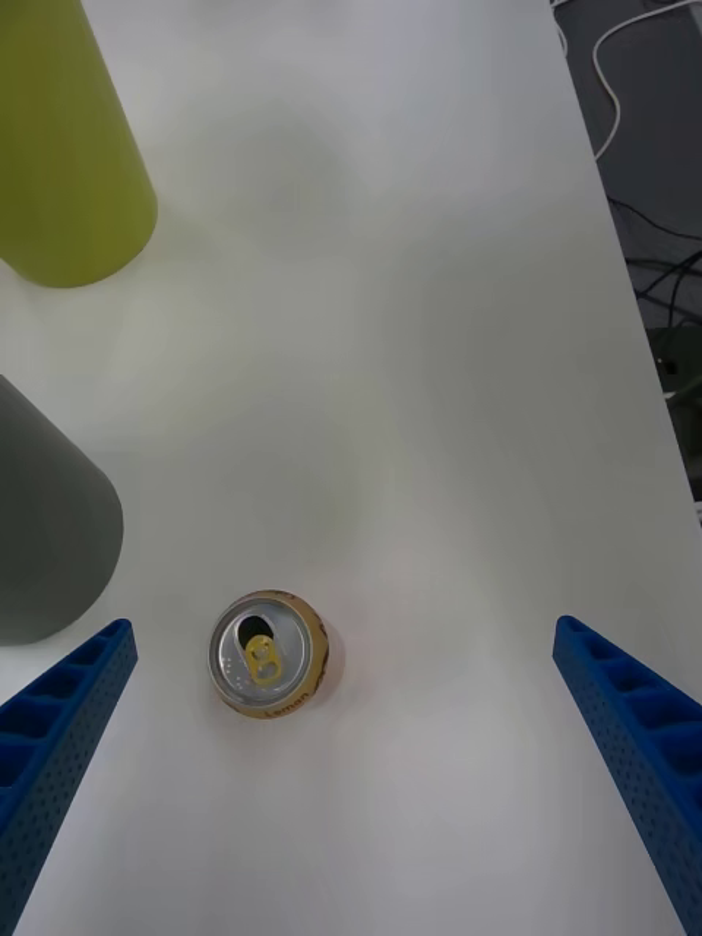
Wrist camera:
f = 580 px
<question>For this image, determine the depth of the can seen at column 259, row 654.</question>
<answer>Roughly 29.2cm</answer>
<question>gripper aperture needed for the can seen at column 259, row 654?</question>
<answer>Roughly 6.1cm</answer>
